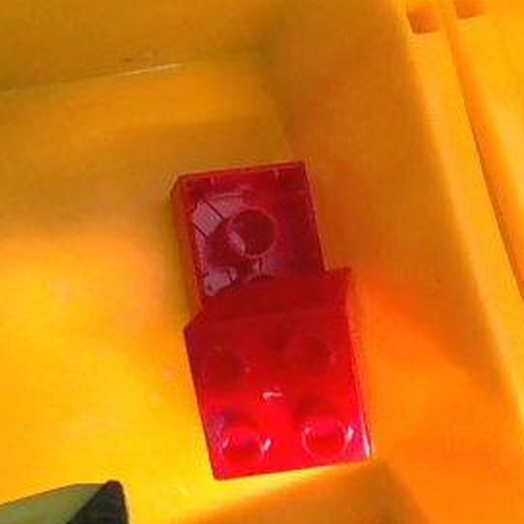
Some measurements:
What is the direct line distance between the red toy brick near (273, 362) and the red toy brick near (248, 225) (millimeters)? 44 mm
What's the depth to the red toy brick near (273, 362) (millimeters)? 148 mm
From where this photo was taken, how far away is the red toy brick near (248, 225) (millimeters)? 181 mm
